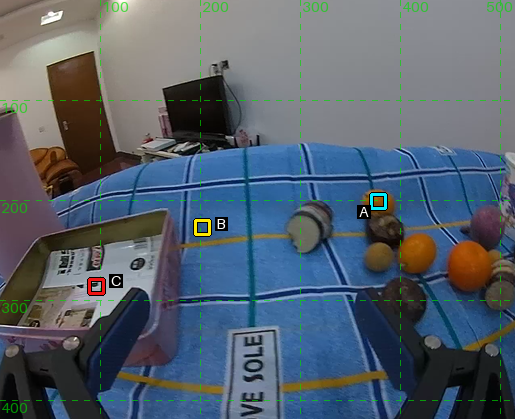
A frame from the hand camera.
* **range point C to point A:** 320 mm.
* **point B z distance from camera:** 281 mm.
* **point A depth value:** 249 mm.
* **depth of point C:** 214 mm.
